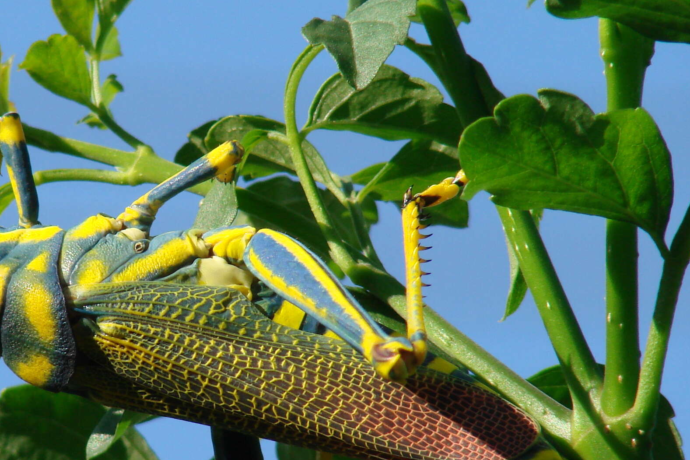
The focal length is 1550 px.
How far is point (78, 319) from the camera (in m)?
0.123
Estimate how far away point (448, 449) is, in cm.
11.0
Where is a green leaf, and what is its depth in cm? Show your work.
Location: (572, 159)
Opposite edges: (463, 136), (671, 181)
Apparent size = √((671 − 463)² + (181 − 136)²) = 213 px
Actual size ≈ 1.3 cm
Distance = focal length × actual size / apparent size = 1550 × 1.3 / 213 = 9.5 cm
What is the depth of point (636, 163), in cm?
9.7
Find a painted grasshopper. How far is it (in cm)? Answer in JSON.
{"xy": [213, 346], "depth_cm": 11.7}
